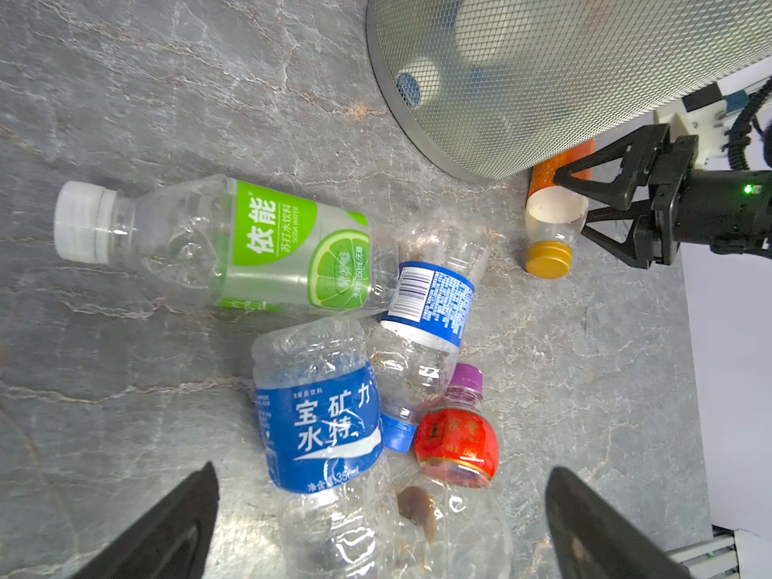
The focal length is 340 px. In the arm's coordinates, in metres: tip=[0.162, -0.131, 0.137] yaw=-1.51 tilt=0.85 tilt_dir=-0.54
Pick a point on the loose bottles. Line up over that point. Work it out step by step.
Loose bottles: at (321, 418)
Where the gripper would land: (271, 442)
Gap right in the image ≈ 0.018 m
Gap up in the image ≈ 0.011 m
Image right, in the arm's axes = (cos(yaw), sin(yaw)) = (cos(-1.51), sin(-1.51)) = (0.061, -0.998)
Image up, in the arm's axes = (-sin(yaw), cos(yaw)) = (0.998, 0.061)
Move = gap right × image right + gap up × image up = 0.018 × (0.061, -0.998) + 0.011 × (0.998, 0.061) = (0.012, -0.017) m
Goal = tip + move = (0.162, -0.131) + (0.012, -0.017) = (0.174, -0.148) m
Distance to move = √(0.012² + (-0.017)²) = 0.021 m
Lined up already (within 0.02 m)? 0.021 ≥ 0.02, so no
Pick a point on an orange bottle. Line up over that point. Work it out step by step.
Orange bottle: at (557, 206)
Where the gripper would land: (271, 442)
Gap right in the image ≈ 0.277 m
Gap up in the image ≈ 0.182 m
Image right, in the arm's axes = (cos(yaw), sin(yaw)) = (cos(-1.51), sin(-1.51)) = (0.061, -0.998)
Image up, in the arm's axes = (-sin(yaw), cos(yaw)) = (0.998, 0.061)
Move = gap right × image right + gap up × image up = 0.277 × (0.061, -0.998) + 0.182 × (0.998, 0.061) = (0.199, -0.265) m
Goal = tip + move = (0.162, -0.131) + (0.199, -0.265) = (0.361, -0.396) m
Distance to move = √(0.199² + (-0.265)²) = 0.331 m
Lined up already (within 0.02 m)? 0.331 ≥ 0.02, so no
